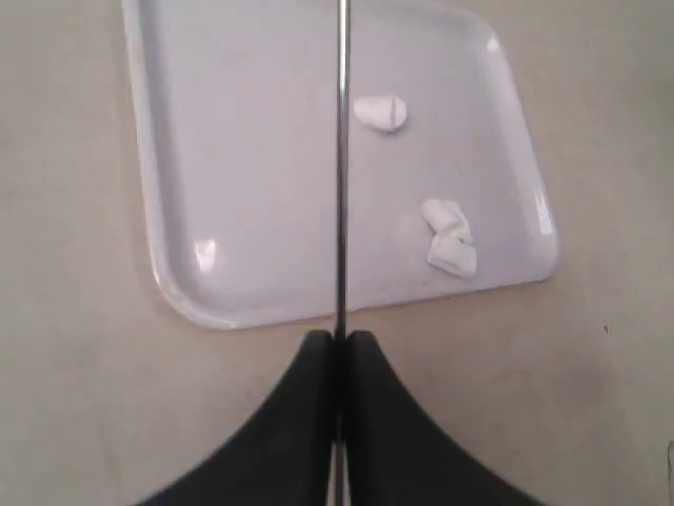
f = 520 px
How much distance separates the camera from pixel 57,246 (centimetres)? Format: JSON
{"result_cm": 19.4}
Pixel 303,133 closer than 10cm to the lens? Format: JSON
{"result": false}
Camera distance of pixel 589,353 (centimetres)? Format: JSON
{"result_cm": 34.4}
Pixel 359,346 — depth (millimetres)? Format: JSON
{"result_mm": 106}
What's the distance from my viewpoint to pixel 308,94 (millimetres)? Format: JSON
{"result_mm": 279}
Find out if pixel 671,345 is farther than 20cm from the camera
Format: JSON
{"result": true}
